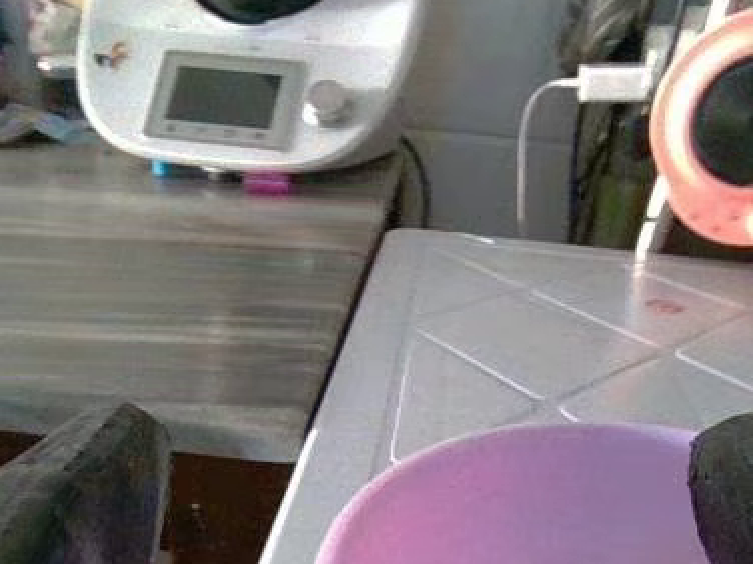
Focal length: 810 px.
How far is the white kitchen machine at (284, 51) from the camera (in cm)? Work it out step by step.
Real size: about 28.5 cm
Edge pixels: (79, 51), (413, 51)
Apparent size = 413 - 79 = 334 px
Distance from the camera = focal length * real size / apparent size = 810 * 28.5 / 334 = 69.1 cm
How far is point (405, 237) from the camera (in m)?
0.60
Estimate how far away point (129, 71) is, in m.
0.68
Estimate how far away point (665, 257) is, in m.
0.60
